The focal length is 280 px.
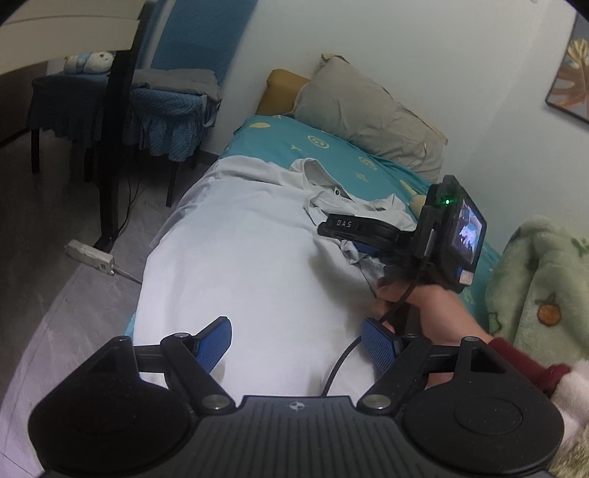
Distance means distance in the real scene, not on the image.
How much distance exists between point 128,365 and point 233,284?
0.217 meters

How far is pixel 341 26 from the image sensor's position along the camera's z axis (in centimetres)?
86.5

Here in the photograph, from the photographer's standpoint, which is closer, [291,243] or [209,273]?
[209,273]

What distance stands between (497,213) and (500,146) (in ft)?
1.255

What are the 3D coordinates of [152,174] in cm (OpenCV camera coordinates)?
(-64.3, -37.2, 105.8)

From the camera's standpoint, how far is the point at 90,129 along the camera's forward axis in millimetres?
697

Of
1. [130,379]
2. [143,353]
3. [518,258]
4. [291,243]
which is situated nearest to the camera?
[130,379]

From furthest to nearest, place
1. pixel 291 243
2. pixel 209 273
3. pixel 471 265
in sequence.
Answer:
pixel 291 243 > pixel 209 273 > pixel 471 265

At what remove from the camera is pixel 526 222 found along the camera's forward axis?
1.408ft

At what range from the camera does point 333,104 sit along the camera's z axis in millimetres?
933

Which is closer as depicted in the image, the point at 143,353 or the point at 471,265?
the point at 143,353

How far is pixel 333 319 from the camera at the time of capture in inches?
11.96

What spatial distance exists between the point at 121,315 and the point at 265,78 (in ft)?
3.553

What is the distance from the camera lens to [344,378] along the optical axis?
249 millimetres

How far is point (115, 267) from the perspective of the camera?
2.178ft

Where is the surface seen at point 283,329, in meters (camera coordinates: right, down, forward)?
(-0.015, 0.071, 0.269)

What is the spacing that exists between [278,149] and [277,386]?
23.00 inches

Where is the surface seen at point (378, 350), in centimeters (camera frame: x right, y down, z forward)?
(3.5, 4.1, 11.2)

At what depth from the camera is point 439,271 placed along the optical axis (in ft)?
0.682

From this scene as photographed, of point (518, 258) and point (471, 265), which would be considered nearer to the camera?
point (471, 265)

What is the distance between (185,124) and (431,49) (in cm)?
114.4

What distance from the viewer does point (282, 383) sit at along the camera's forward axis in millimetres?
224

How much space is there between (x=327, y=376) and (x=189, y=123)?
85.2 cm
